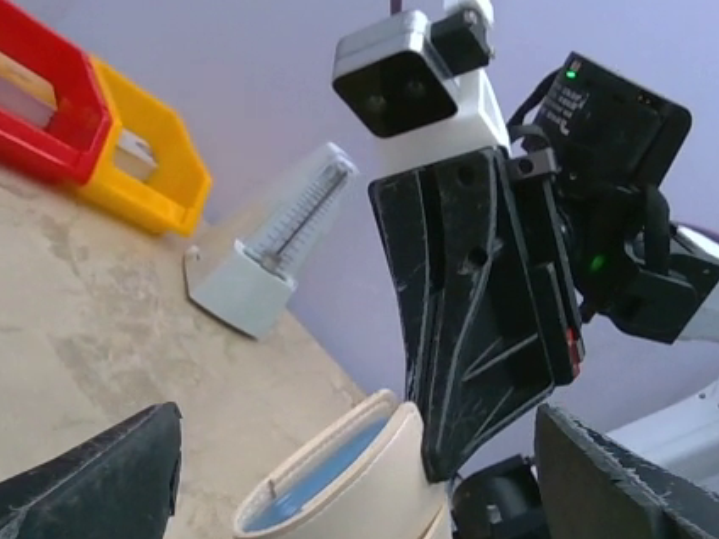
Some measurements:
Depth estimate for the surface at (206, 497), please. In centimetres, please. Leave out the unit.
45.8
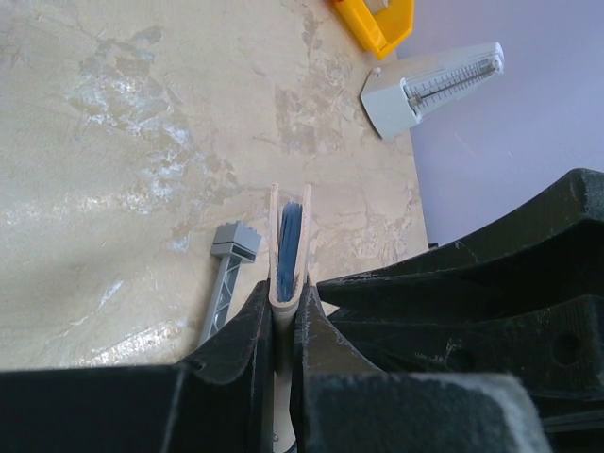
Depth estimate for the surface at (250, 55), please. In centimetres, please. Leave out the unit.
41.7
